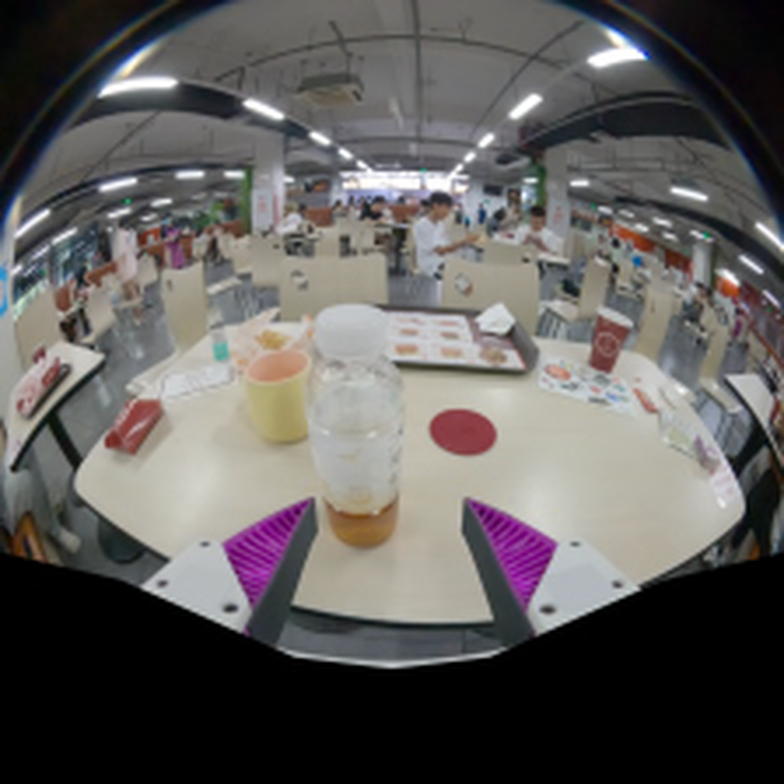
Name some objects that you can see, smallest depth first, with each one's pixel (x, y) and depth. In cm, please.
- clear plastic bottle: [355, 397], 16.9 cm
- yellow cup: [260, 418], 34.9 cm
- dark red round coaster: [460, 432], 39.4 cm
- red paper cup: [610, 327], 49.4 cm
- sticker sheet: [558, 376], 52.4 cm
- clear plastic bottle: [218, 330], 52.5 cm
- beige chair: [467, 285], 88.0 cm
- beige chair: [306, 285], 90.8 cm
- beige chair: [183, 302], 111.2 cm
- beige chair: [596, 278], 165.8 cm
- beige chair: [502, 253], 170.7 cm
- beige chair: [267, 253], 202.3 cm
- beige chair: [330, 239], 317.4 cm
- beige chair: [624, 288], 379.8 cm

